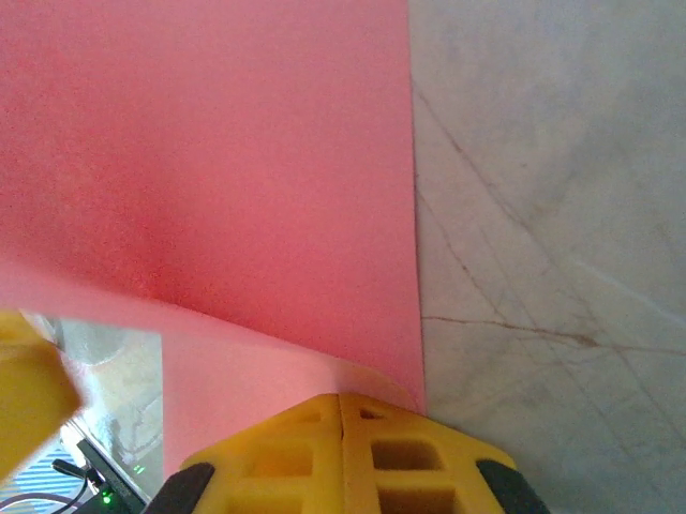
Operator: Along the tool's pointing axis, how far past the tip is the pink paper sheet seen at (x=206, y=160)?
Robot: about 0.012 meters
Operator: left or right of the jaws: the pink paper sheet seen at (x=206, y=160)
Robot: left
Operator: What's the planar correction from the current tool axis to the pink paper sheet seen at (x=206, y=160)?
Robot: 0.026 meters left, 0.054 meters up
